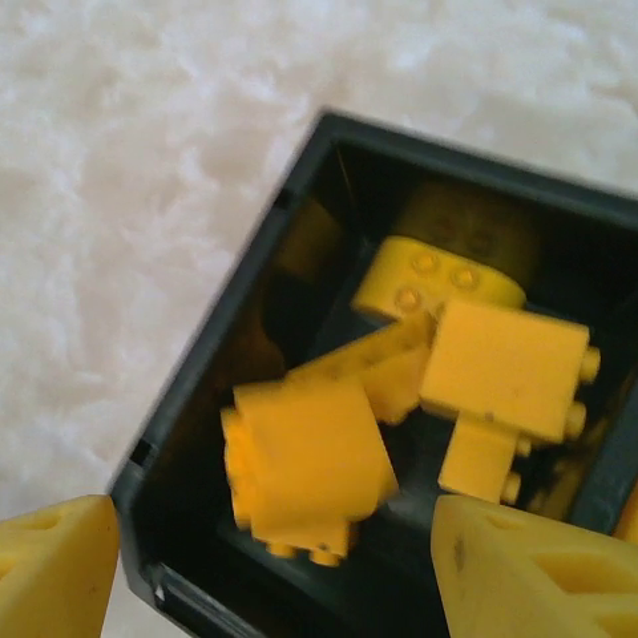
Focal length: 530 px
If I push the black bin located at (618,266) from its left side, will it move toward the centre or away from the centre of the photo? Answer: away from the centre
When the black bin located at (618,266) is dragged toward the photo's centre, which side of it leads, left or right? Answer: left
